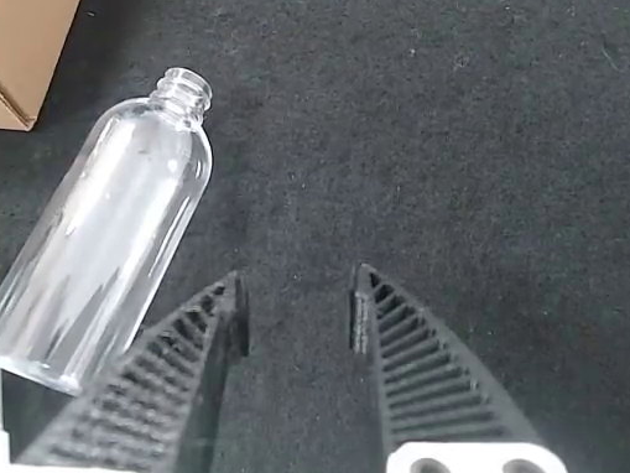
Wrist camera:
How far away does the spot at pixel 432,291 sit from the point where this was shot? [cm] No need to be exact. Roughly 18 cm from the viewpoint.
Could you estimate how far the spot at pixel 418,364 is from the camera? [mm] Maybe 110 mm.
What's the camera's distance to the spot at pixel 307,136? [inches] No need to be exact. 8 in from the camera.
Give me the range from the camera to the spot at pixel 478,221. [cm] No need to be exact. Roughly 19 cm from the viewpoint.
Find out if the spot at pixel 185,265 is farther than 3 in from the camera Yes.
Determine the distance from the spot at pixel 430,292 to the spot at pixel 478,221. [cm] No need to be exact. I get 3 cm.
